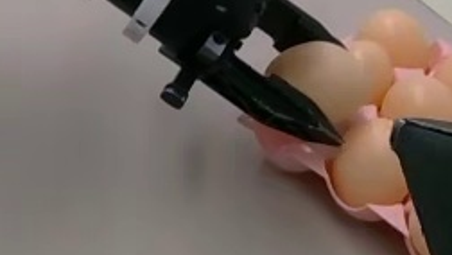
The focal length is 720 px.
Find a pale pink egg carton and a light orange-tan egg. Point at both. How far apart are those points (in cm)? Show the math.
Pale pink egg carton: at (298, 157), depth ≈ 36.1 cm
Light orange-tan egg: at (393, 29), depth ≈ 40.7 cm
Offset across the image ≈ 9.5 cm
Depth offset = 40.7 - 36.1 = 4.6 cm
Distance = √(offset across the image² + depth offset²) = √(9.5² + 4.6²) = 10.6 cm
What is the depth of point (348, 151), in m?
0.344
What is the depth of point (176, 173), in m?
0.377
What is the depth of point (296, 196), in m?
0.369
